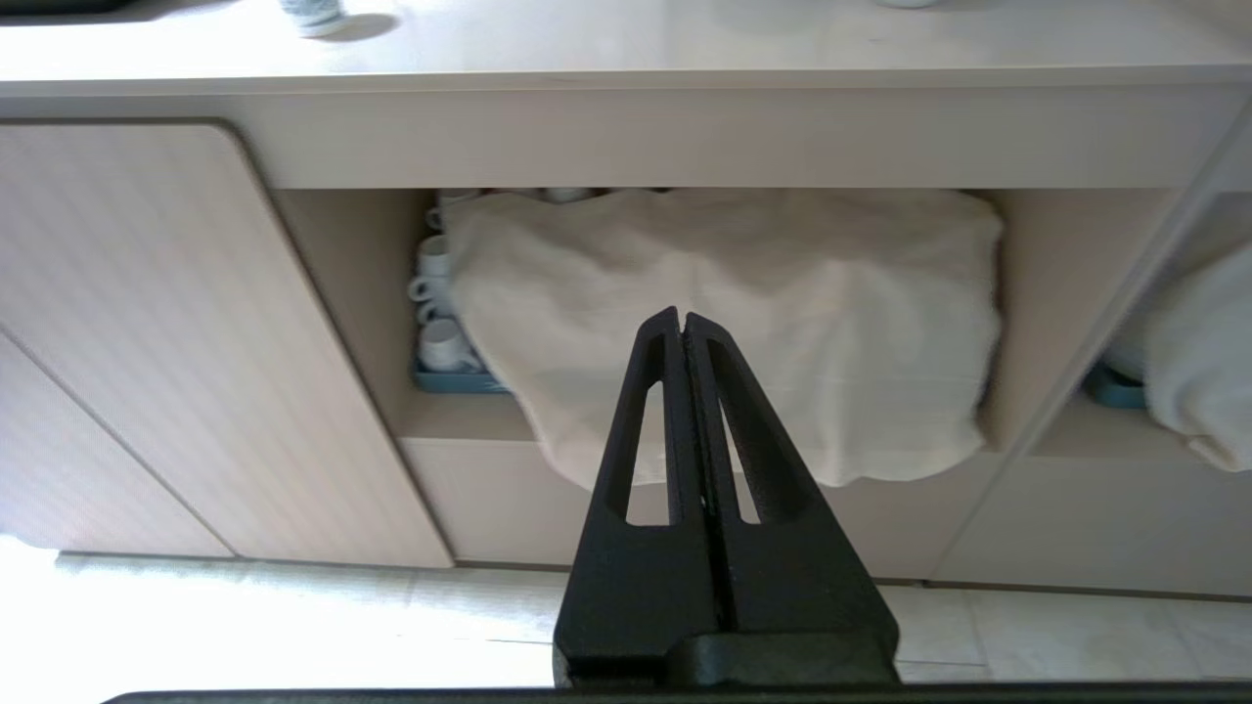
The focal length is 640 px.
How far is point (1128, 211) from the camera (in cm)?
59.4
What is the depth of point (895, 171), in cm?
54.3
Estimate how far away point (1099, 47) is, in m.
0.495
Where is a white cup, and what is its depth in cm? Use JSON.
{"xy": [445, 353], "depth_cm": 89.5}
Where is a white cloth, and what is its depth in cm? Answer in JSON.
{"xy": [841, 277], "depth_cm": 76.1}
